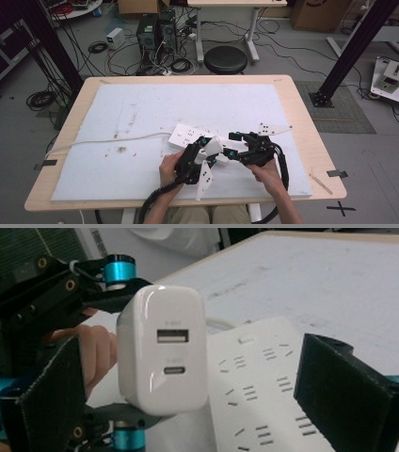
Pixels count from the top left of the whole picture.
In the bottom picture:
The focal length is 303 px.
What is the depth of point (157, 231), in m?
1.730
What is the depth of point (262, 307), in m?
0.387
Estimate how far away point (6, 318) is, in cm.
16.2
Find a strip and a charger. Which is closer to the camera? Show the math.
Strip: pixel (267, 434), depth ~ 18.7 cm
Charger: pixel (164, 349), depth ~ 10.9 cm
Comparison: 10.9 < 18.7
Answer: charger
